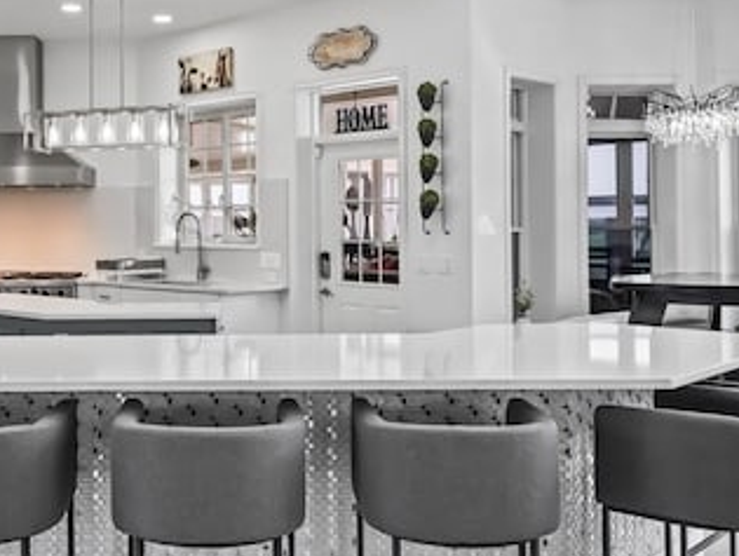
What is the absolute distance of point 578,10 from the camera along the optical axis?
700cm

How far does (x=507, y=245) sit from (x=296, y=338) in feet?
9.84

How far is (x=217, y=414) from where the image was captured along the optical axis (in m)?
3.13

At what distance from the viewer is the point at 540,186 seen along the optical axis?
22.8 feet

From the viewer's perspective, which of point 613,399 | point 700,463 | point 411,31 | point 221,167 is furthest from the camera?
point 221,167

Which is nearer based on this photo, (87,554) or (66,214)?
(87,554)

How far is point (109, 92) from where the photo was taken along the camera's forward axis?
314 inches

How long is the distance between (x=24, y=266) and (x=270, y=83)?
2625 millimetres

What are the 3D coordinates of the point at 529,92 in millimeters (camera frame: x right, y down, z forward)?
(1040, -1231, 6963)

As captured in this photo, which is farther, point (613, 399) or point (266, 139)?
point (266, 139)

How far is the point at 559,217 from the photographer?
22.7 ft

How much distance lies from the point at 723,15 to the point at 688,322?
6.66 ft

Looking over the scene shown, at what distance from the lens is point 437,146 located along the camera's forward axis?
6.23 m

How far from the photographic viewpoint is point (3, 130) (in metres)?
7.59

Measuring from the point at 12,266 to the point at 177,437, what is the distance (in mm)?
5959

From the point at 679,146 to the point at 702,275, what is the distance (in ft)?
3.66

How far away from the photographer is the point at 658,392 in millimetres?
3465

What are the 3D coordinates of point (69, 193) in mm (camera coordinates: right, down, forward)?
(-2410, -677, 8040)

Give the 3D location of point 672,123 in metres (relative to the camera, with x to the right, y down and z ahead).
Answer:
(1.75, -0.91, 6.26)

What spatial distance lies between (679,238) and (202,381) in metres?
5.22

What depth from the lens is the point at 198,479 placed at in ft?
8.30

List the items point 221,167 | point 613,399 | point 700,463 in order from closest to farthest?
point 700,463 < point 613,399 < point 221,167

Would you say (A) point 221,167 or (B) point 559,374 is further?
(A) point 221,167
